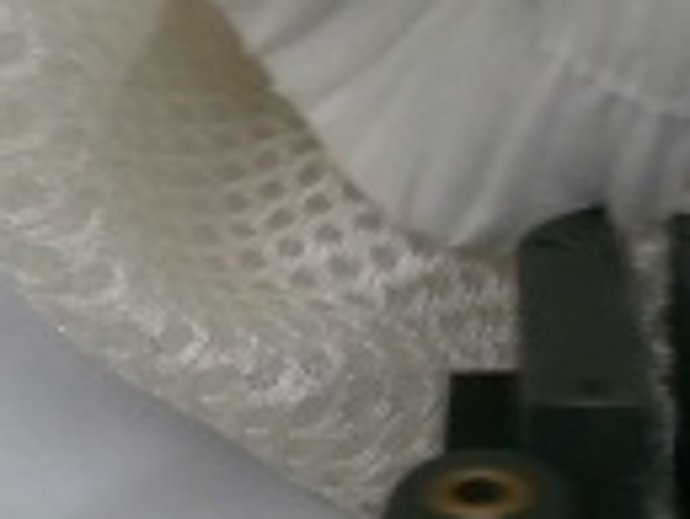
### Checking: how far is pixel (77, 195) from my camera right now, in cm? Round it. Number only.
10

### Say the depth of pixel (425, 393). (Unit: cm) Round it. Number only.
11

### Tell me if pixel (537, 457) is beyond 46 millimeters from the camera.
yes

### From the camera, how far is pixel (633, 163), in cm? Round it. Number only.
11

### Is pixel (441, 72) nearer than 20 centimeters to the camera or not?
yes

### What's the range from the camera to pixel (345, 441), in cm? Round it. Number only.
10

